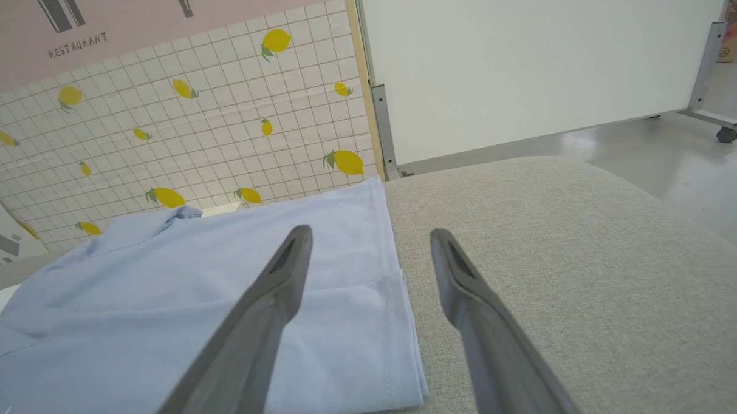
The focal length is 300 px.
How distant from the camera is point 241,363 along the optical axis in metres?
0.06

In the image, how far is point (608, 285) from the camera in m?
0.22

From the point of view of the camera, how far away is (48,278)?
1.183 ft

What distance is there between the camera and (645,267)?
0.23 m

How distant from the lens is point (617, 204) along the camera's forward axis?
1.001 feet

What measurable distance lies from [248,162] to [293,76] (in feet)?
0.96

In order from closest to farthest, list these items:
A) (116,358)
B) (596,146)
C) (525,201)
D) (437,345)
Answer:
1. (437,345)
2. (116,358)
3. (525,201)
4. (596,146)

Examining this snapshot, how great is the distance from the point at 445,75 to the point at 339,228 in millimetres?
827

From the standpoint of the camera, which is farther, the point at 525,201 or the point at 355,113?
the point at 355,113

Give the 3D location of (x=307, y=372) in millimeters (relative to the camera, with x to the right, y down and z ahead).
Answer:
(-41, 112, 200)

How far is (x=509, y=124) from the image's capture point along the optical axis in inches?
42.31

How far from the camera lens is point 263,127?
2.803ft

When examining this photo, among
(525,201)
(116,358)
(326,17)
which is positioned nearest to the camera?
(116,358)

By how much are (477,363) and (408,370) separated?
0.14 meters

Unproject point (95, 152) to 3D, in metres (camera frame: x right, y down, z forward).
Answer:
(-0.818, -0.163, 0.857)

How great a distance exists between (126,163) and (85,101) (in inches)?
7.62

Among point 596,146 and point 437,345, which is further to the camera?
point 596,146

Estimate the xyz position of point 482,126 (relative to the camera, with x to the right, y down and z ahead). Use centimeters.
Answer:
(40.2, -28.4, 107.2)

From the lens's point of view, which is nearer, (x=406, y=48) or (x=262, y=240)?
(x=262, y=240)

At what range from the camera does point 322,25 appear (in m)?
0.74

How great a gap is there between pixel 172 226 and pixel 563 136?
4.349 feet

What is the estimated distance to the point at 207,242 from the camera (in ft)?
1.19

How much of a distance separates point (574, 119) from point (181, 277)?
1.27 m
